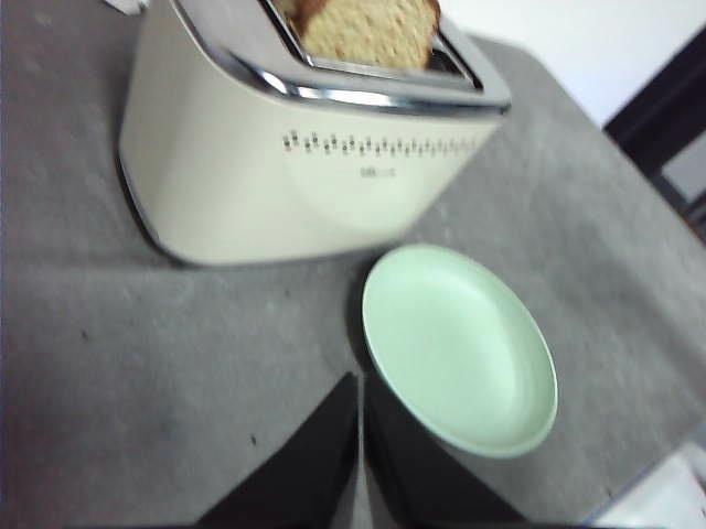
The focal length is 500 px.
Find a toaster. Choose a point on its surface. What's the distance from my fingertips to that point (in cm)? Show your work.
Where the fingertips would meet: at (365, 385), depth ≈ 12.3 cm
Toaster: at (299, 165), depth ≈ 30.6 cm
Forward = object depth - fingertip depth = 30.6 - 12.3 = 18.3 cm
Right of the fingertips ≈ -3.9 cm
Down from the fingertips ≈ -9.0 cm
Straight-line distance = √(forward² + right² + down²) = √(18.3² + (-3.9)² + (-9.0)²) = 20.8 cm
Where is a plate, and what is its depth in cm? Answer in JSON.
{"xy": [458, 347], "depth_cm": 46.4}
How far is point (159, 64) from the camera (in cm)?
30.1
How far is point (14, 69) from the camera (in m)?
0.416
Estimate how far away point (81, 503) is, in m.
0.266
